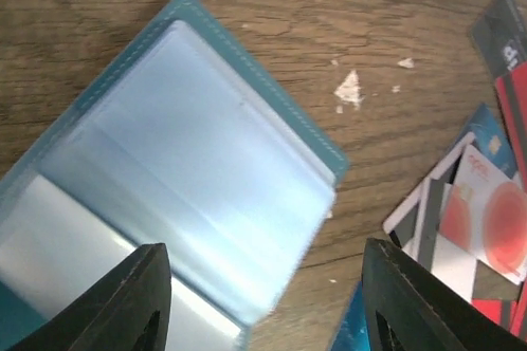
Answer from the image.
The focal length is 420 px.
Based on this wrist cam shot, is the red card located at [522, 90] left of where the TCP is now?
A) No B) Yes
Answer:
A
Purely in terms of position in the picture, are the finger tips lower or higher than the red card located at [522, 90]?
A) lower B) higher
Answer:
A
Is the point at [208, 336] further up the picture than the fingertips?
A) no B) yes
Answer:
A
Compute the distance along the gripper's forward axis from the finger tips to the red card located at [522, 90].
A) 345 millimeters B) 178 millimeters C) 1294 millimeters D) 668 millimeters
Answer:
B
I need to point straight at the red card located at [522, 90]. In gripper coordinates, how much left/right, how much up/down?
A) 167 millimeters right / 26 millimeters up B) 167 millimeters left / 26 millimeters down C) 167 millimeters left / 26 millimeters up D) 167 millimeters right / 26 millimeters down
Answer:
D
